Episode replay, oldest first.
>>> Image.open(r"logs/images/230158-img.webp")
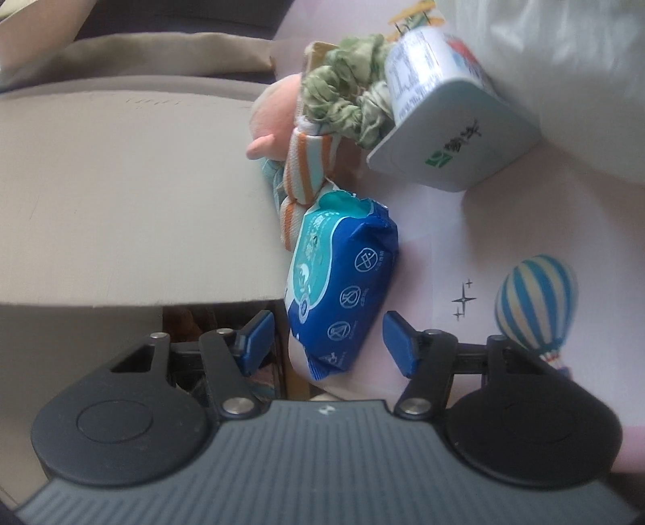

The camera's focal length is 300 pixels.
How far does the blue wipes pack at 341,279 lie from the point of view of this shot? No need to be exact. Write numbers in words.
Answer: twenty-one centimetres
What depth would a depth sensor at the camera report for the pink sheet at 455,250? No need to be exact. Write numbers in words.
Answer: seventeen centimetres
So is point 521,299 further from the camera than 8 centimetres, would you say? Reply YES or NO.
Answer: YES
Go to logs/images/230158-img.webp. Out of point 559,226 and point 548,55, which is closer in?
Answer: point 548,55
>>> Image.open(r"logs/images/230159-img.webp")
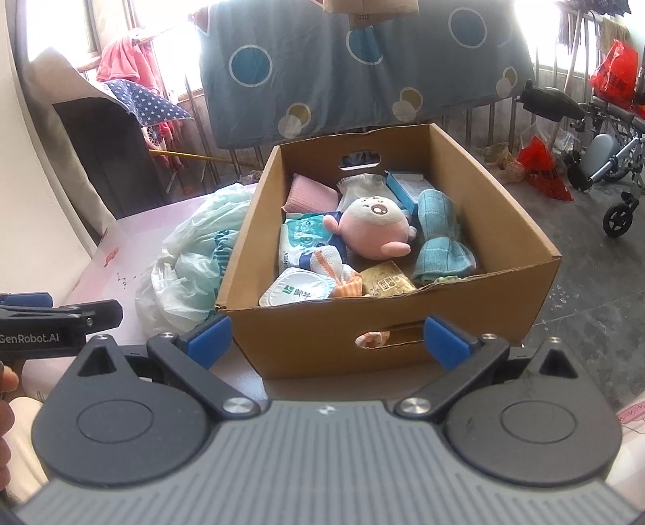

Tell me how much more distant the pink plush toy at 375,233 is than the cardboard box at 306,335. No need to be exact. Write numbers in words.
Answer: twelve centimetres
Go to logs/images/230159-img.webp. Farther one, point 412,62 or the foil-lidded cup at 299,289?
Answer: point 412,62
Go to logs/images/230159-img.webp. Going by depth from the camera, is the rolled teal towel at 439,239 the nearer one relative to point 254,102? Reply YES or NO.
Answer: YES
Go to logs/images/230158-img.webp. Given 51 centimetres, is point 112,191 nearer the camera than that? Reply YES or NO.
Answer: YES
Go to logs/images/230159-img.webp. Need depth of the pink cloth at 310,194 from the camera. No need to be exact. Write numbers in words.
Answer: fifty centimetres
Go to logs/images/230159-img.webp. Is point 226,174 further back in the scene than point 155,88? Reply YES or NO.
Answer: YES
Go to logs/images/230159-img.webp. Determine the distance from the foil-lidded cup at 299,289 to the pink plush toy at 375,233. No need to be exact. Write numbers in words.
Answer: thirteen centimetres
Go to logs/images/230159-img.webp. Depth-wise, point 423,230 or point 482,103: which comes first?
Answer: point 423,230
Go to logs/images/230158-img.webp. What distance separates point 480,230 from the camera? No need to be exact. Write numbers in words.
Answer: fifteen centimetres
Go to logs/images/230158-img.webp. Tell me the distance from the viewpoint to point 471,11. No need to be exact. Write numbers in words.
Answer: seven centimetres
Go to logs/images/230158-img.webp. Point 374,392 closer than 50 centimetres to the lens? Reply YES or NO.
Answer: YES
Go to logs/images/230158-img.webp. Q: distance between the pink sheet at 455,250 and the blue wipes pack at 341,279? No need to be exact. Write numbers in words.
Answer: eight centimetres
